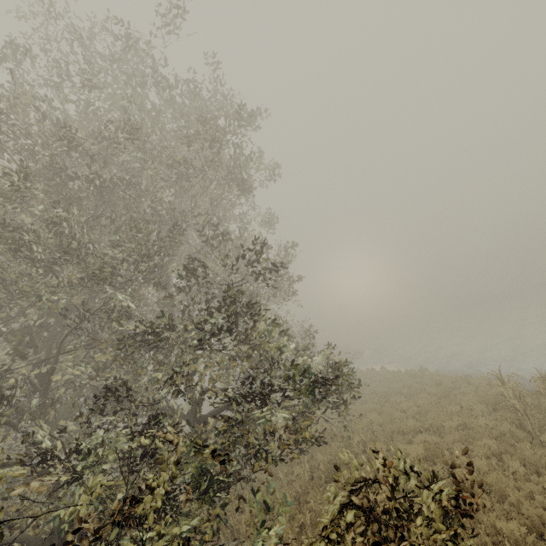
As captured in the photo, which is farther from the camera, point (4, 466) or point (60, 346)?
point (60, 346)

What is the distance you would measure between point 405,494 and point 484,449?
6822 millimetres

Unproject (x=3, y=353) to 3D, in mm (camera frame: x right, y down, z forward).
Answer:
(-5831, 1746, 5914)

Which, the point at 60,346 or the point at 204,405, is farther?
the point at 204,405

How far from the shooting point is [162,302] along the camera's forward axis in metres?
10.3

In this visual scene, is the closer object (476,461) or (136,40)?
(136,40)

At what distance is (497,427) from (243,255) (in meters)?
11.4

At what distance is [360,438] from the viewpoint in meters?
12.2

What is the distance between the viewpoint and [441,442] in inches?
399

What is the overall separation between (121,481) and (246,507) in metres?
7.25

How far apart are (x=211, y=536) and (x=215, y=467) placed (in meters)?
1.94

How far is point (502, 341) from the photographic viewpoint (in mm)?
24453

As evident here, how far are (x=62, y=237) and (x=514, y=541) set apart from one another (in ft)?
36.4

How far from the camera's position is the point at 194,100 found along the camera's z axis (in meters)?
8.92

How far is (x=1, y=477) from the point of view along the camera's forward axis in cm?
232

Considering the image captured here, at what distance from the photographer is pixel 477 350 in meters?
24.0

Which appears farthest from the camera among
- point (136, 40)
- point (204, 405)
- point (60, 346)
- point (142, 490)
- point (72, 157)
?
point (204, 405)

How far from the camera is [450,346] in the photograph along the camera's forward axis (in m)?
29.2

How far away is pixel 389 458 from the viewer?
10.2m

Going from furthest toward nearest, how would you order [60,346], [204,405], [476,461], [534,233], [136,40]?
[534,233] → [204,405] → [476,461] → [136,40] → [60,346]
